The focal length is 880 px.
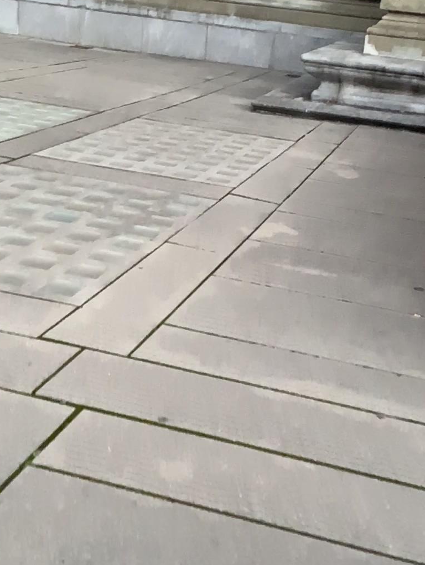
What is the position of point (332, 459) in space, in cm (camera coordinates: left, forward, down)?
(-41, 305, 60)

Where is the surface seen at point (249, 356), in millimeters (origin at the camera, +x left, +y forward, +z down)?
(-157, 3765, 312)

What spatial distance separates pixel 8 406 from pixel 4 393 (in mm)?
94

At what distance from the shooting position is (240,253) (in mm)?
4967

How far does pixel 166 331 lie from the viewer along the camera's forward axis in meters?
3.92

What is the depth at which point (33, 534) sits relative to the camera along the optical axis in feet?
8.33

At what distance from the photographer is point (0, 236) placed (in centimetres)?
490

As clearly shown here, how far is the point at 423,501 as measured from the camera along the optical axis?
2.86 metres

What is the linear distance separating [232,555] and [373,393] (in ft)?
3.95

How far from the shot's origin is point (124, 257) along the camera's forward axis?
15.6 ft

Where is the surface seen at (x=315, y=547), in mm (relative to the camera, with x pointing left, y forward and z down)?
(-299, 2607, 762)

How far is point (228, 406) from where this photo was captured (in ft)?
11.0

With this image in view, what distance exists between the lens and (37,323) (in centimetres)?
386

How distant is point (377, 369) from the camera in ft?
12.3
